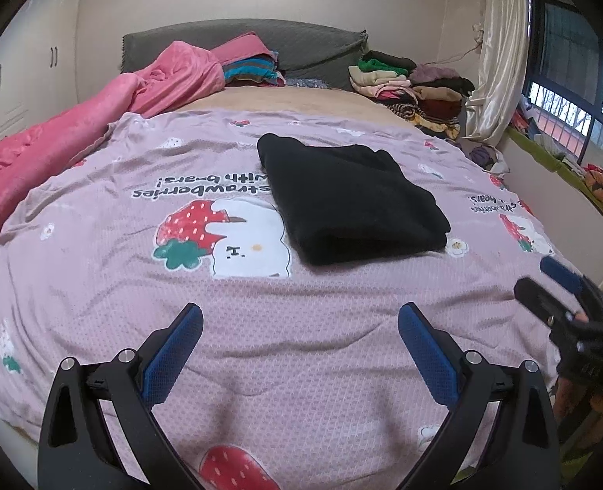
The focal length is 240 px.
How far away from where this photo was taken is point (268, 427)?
12.4cm

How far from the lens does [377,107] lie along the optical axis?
1.192m

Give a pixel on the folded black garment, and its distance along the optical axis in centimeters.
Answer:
[348,202], 23.0 centimeters

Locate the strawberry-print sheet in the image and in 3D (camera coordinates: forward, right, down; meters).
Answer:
[104, 226], at (0.231, -0.252, -0.022)

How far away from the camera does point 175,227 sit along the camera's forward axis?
252mm

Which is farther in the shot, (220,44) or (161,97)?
(220,44)

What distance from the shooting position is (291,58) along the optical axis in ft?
5.030

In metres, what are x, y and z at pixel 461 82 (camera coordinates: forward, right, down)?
(1.362, 1.375, -1.375)

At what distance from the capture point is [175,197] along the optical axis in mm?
293

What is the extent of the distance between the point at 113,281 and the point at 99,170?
10.30 inches

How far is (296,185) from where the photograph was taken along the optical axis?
254 mm

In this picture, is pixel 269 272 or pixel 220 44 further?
pixel 220 44

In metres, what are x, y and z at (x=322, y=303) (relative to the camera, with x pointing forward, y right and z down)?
(0.195, 0.017, 0.048)

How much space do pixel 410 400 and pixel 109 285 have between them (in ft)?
0.914

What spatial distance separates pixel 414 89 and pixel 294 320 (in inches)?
75.24

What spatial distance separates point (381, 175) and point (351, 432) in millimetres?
276

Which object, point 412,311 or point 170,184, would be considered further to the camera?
point 170,184

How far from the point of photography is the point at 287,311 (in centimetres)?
18.7

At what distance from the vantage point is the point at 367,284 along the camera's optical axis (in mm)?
212
